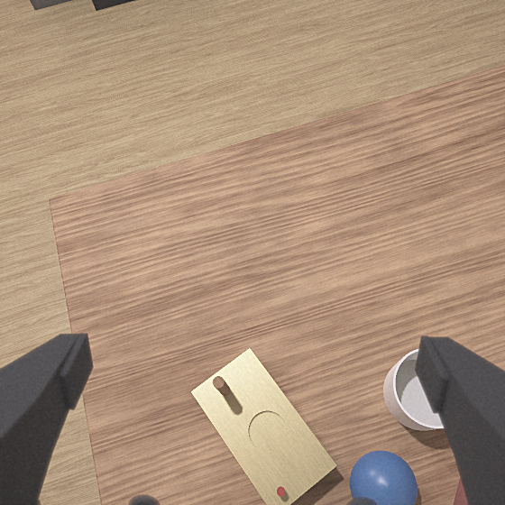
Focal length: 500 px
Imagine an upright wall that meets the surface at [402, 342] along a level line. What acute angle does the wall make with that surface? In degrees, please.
90°
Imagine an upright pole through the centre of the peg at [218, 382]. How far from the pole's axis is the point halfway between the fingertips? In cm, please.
5 cm
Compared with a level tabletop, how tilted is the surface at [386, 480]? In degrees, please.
11°
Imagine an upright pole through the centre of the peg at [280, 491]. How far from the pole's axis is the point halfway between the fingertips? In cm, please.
5 cm
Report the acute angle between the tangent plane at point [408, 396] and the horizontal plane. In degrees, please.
0°
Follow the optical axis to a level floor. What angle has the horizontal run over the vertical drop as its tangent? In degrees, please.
22°
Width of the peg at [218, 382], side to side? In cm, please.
1 cm
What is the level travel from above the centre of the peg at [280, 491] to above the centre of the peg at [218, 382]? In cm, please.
10 cm
